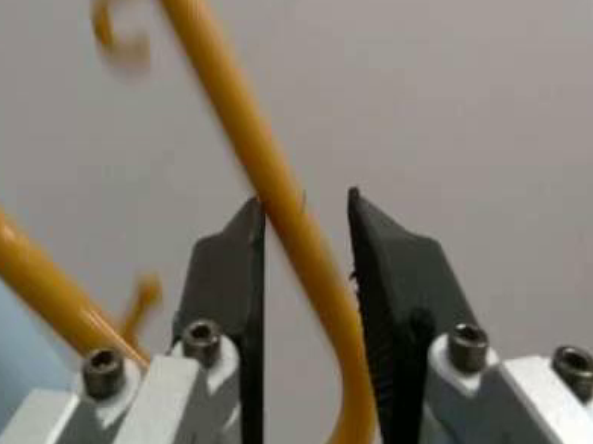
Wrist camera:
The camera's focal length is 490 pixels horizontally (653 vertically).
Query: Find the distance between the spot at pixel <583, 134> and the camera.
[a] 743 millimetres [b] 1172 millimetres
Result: a
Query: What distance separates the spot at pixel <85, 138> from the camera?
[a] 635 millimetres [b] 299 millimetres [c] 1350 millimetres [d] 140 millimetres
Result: a
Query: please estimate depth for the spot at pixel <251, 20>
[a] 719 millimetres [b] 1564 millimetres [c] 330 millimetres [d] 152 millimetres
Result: a
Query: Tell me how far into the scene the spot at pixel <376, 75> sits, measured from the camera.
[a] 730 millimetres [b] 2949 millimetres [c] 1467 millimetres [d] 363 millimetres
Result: a
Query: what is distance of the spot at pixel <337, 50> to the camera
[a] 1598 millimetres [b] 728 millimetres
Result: b
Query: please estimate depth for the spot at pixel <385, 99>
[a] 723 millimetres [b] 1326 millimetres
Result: a
